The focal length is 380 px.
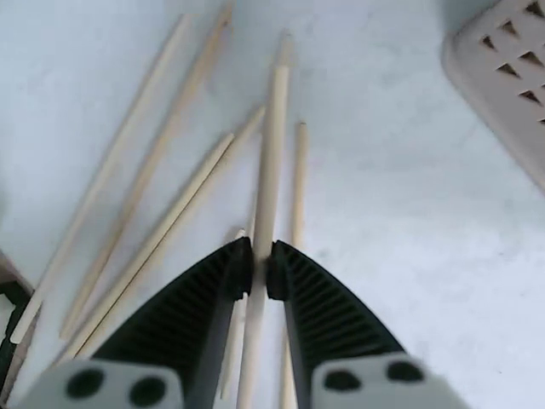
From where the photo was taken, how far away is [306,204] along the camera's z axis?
0.668 ft

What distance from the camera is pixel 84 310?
0.654ft

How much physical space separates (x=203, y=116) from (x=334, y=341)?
0.481ft

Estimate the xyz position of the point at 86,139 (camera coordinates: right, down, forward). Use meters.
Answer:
(-0.100, -0.034, 0.199)

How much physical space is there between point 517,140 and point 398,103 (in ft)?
0.211

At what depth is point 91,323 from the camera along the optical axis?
0.654ft

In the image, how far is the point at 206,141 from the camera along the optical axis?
0.202m

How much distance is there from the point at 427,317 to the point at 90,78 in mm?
217

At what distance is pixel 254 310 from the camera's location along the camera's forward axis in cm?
14.5

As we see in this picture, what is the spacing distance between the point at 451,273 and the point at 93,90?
21.2 centimetres

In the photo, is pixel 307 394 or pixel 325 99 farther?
pixel 325 99

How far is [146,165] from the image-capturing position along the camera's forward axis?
0.657 feet

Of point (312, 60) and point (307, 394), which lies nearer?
point (307, 394)

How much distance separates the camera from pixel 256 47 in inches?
8.02

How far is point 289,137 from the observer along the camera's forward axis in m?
0.204

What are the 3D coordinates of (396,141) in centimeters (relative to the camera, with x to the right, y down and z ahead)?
(6.2, -3.4, 20.6)

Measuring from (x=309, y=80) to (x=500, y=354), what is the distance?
0.591ft

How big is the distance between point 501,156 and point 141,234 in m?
0.196

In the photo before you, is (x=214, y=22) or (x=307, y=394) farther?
(x=214, y=22)

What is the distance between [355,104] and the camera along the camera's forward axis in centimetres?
20.6

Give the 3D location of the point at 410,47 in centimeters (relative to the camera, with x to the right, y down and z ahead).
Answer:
(7.0, -8.5, 20.7)
